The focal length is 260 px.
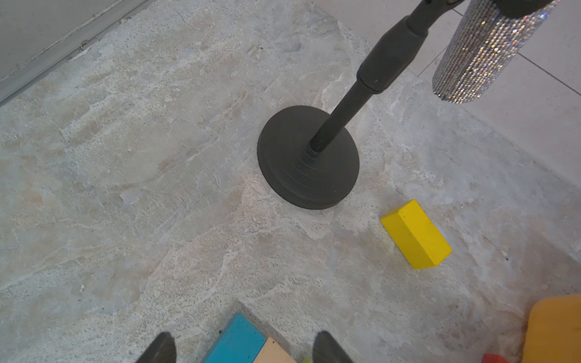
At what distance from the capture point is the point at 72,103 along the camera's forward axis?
0.22 m

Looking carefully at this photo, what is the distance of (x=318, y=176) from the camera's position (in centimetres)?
27.1

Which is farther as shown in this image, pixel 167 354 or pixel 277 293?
pixel 277 293

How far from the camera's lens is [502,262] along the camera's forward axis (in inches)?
13.09

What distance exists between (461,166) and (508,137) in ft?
0.40

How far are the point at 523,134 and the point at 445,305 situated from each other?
28.2 centimetres

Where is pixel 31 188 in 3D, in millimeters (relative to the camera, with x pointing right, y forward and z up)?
(-212, 185, -5)

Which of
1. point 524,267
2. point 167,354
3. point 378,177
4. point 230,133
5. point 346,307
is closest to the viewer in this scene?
point 167,354

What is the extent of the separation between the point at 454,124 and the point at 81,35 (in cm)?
48.6

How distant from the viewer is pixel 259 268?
231mm

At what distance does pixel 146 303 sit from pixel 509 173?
0.45m

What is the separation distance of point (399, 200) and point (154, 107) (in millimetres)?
277

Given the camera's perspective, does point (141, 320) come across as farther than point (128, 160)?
No

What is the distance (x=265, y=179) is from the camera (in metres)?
0.27

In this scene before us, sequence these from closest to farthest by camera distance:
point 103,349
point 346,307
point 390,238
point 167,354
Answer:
point 167,354 < point 103,349 < point 346,307 < point 390,238

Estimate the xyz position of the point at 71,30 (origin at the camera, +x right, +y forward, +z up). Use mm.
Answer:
(-272, 292, 177)

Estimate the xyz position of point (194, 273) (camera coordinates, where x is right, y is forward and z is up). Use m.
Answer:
(-0.081, 0.209, -0.072)

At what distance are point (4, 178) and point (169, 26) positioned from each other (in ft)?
0.72

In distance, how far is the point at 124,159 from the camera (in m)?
0.22

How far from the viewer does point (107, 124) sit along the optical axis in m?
0.23

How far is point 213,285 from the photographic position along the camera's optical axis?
211 millimetres

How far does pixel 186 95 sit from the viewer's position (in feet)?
0.88

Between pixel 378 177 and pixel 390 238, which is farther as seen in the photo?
pixel 378 177
